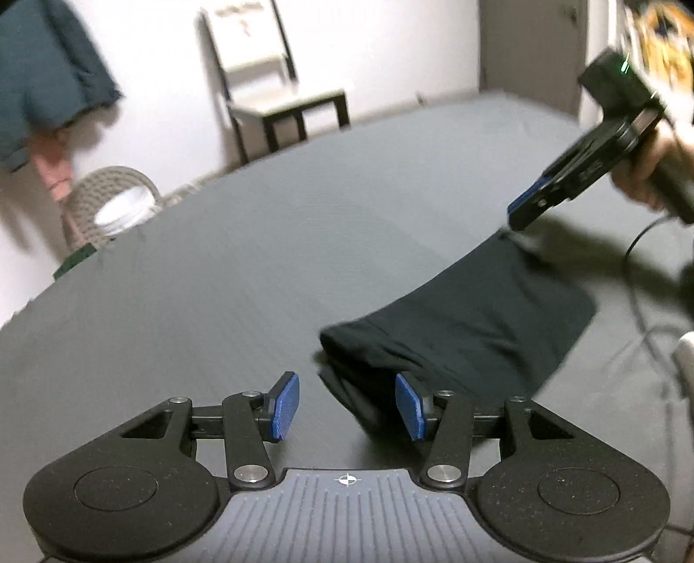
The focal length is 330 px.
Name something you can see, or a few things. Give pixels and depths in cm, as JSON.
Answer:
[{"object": "folded black garment", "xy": [471, 334], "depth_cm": 21.6}, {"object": "grey bed sheet", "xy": [260, 259], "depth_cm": 29.8}]

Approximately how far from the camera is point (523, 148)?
17.92 inches

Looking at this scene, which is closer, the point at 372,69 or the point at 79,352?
the point at 79,352

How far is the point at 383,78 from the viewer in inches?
68.94

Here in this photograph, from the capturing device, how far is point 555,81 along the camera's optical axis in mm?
1603

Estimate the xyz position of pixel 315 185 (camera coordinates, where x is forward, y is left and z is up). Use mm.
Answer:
(388, 37, 116)

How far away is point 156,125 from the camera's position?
3.841 feet

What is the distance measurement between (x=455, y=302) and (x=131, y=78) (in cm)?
150.3

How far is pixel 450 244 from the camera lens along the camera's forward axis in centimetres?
29.0

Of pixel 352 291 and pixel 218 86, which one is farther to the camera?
pixel 218 86

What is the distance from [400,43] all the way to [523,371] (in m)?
2.161

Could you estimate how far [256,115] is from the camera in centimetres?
105.4

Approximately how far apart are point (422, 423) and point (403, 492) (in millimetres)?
41

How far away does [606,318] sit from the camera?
21.6cm

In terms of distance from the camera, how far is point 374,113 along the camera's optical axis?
1874mm

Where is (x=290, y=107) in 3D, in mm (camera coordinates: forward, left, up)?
(1081, 203, 641)

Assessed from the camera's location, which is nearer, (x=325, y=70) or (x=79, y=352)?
(x=79, y=352)

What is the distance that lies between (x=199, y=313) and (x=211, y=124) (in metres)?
1.435
